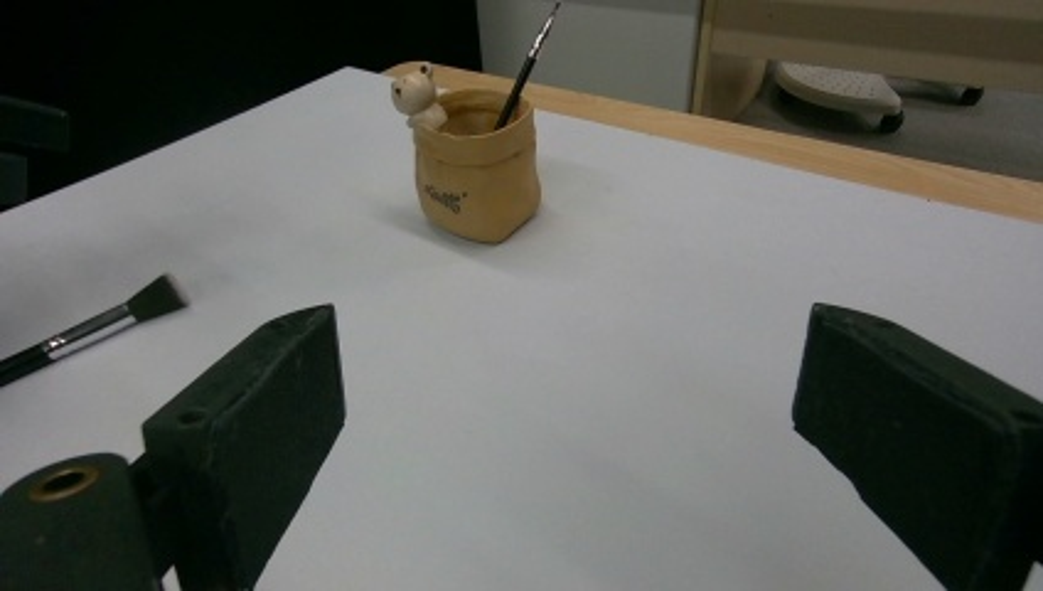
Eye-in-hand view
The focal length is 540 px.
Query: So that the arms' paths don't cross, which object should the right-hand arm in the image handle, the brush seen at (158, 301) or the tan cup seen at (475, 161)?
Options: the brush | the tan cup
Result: the tan cup
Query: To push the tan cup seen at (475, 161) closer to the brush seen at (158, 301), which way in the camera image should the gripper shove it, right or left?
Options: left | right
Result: left
